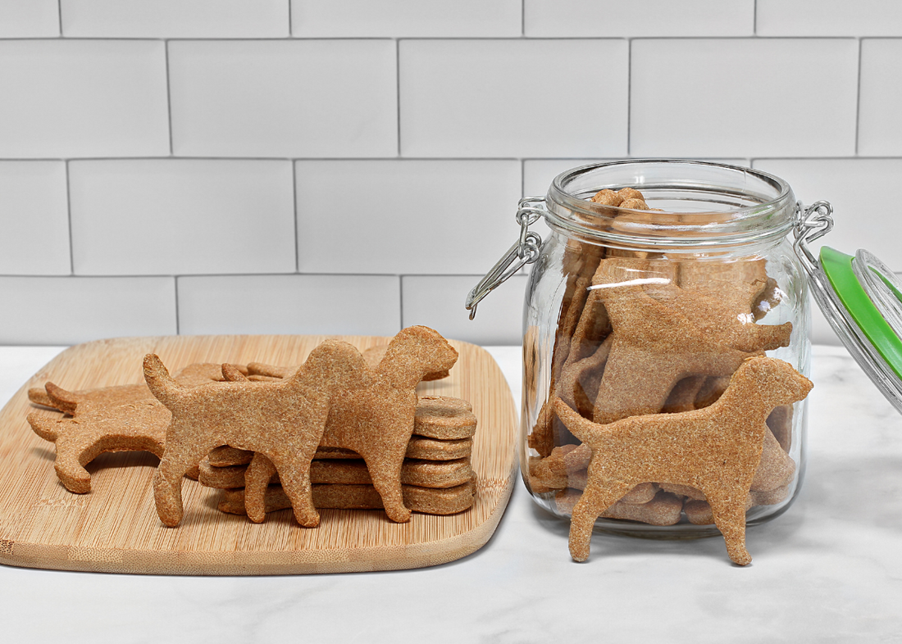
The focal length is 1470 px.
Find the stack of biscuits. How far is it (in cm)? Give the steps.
Position in the image: (350, 472)
Edges: (201, 483), (471, 451)
Span in the image = sqrt((471 - 201)**2 + (483 - 451)**2) = 272 px
Actual span ~ 11.4 cm
Depth = focal length * actual span / span in the image = 1470 * 11.4 / 272 = 61.6 cm
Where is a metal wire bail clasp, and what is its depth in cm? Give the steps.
Position in the image: (512, 254)
Edges: (470, 318), (544, 199)
Span in the image = sqrt((544 - 470)**2 + (318 - 199)**2) = 140 px
Actual span ~ 6.1 cm
Depth = focal length * actual span / span in the image = 1470 * 6.1 / 140 = 64.0 cm
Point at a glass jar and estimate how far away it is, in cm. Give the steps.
Position in the image: (658, 328)
Edges: (629, 533), (680, 161)
Span in the image = sqrt((680 - 629)**2 + (533 - 161)**2) = 375 px
Actual span ~ 15.3 cm
Depth = focal length * actual span / span in the image = 1470 * 15.3 / 375 = 60.0 cm
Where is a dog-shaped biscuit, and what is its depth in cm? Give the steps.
Position in the image: (686, 451)
Edges: (573, 510), (811, 387)
Span in the image = sqrt((811 - 573)**2 + (510 - 387)**2) = 268 px
Actual span ~ 10.5 cm
Depth = focal length * actual span / span in the image = 1470 * 10.5 / 268 = 57.6 cm
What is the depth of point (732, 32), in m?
0.800
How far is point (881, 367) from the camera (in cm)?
59.7
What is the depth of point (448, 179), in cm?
83.1
